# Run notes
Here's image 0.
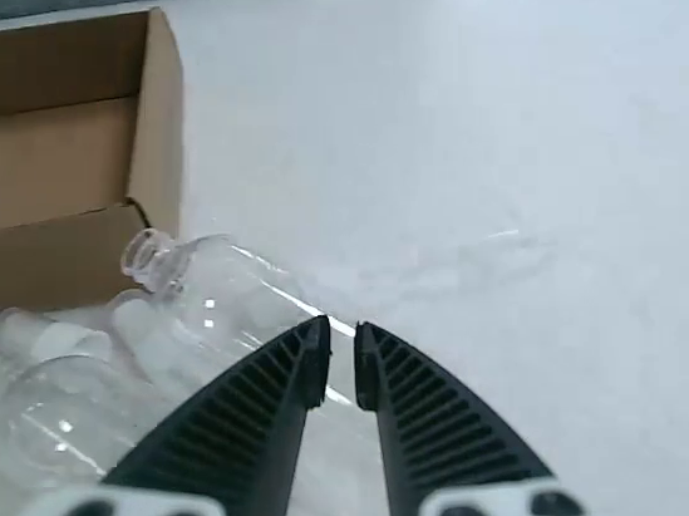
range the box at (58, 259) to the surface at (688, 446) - 229 millimetres
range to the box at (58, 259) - 212 millimetres
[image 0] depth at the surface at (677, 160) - 266 millimetres
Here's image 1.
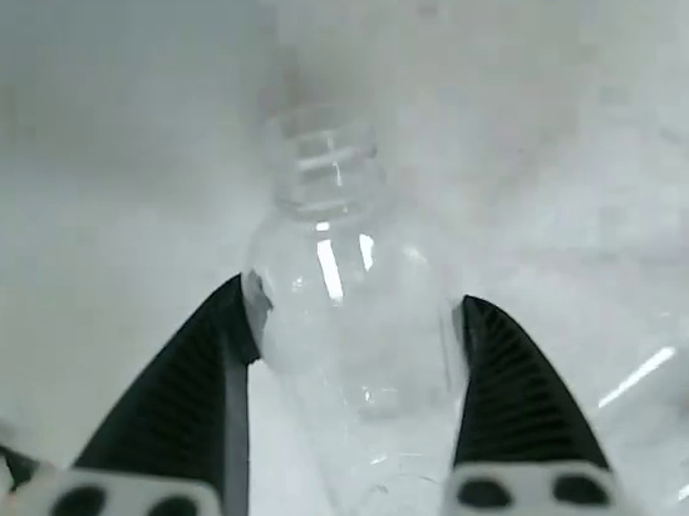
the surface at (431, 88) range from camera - 133 millimetres
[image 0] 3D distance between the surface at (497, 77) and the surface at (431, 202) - 105 millimetres
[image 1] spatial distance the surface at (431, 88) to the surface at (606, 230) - 64 millimetres
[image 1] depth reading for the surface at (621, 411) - 180 millimetres
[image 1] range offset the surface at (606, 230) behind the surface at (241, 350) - 28 millimetres
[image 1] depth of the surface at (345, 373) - 176 millimetres
